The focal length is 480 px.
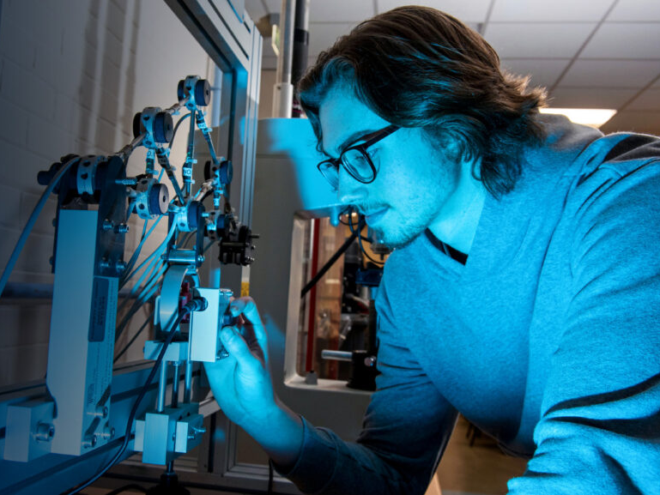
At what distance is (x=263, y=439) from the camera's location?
2.95ft

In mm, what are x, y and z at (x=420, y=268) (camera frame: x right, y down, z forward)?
(188, 45, 990)

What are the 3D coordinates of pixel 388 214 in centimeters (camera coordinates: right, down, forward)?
(11, -6, 90)

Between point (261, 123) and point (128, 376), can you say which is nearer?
point (128, 376)

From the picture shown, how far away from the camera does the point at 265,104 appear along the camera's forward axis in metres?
4.08

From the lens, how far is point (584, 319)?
1.64 ft

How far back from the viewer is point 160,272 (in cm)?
89

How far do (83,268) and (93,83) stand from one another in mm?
1309

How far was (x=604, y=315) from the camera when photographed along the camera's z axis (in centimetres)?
48

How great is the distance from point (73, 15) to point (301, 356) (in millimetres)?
3049

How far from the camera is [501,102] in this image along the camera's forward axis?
920 millimetres

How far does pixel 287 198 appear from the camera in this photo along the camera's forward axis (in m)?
1.33

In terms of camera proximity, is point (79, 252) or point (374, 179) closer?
point (79, 252)

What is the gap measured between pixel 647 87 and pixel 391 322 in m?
4.04

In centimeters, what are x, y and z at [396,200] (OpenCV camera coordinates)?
(13, -9, 89)

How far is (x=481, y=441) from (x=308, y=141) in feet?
11.9

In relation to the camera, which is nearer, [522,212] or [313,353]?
[522,212]

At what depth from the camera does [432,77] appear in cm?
87

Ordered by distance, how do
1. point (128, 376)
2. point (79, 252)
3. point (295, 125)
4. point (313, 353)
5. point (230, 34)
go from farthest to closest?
point (313, 353) → point (295, 125) → point (230, 34) → point (128, 376) → point (79, 252)

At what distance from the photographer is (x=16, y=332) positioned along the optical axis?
140 centimetres

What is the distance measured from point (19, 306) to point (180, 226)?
0.96 meters

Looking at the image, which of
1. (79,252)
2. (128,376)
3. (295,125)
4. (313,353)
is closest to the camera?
(79,252)

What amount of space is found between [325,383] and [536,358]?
2.45 feet
